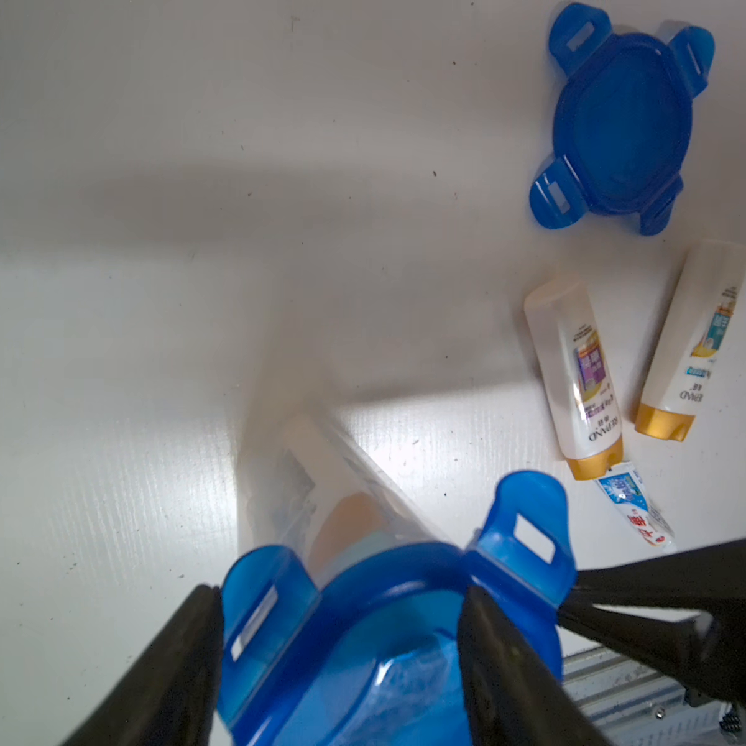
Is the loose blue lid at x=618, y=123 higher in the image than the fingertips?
Yes.

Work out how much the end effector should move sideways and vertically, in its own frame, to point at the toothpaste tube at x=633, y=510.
Go 20.4 centimetres right and 12.3 centimetres down.

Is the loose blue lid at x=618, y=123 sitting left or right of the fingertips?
I'd say right.

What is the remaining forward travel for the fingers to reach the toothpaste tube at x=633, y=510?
15.5 centimetres from the fingertips.

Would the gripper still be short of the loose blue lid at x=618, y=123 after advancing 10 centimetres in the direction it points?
Yes.

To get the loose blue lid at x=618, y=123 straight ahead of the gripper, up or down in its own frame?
Move up.

